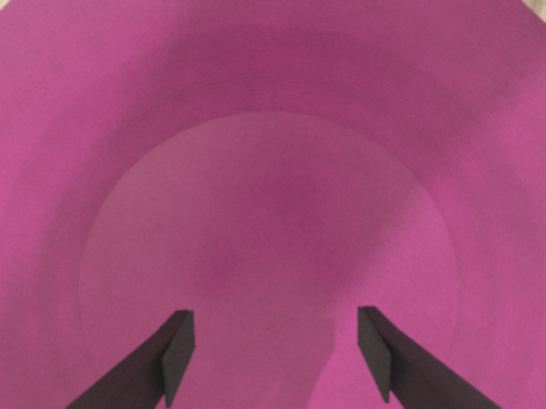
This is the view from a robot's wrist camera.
<question>Along the approach direction, how far must the gripper still advance to reach the plate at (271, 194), in centimetres? Just the number.</question>
<answer>1.9</answer>
<question>What is the depth gap between the gripper fingertips and the point at (508, 403), along the approach direction only, in centimetres? Just the number.</question>
<answer>1.3</answer>
<question>How much approach distance remains between the fingertips and the point at (54, 399), in centimetres? Just the number.</question>
<answer>1.5</answer>
<question>how far should the hand go to the side and up or down to be in front of the plate
(in centimetres) Just the number. Count left and up as positive.</question>
<answer>[0.2, 4.1]</answer>
<question>Determine whether the gripper is lined up with the point at (508, 403) to a tolerance of 4.9 cm.</question>
<answer>no</answer>
